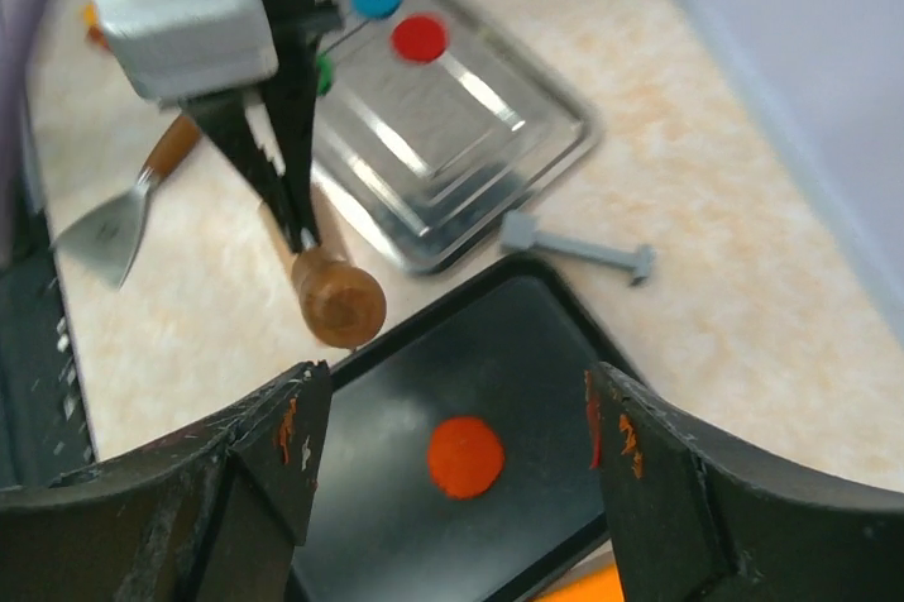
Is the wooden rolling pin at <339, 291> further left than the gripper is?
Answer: Yes
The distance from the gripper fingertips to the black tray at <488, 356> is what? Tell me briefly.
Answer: Close to 34.9 centimeters.
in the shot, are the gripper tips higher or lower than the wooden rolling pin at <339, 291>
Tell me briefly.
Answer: The gripper tips are lower in the shot.
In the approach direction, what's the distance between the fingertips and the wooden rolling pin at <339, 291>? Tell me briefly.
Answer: 6.1 centimeters in the pointing direction.
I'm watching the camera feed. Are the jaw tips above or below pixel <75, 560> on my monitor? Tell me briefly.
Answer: In the photo, the jaw tips are above pixel <75, 560>.
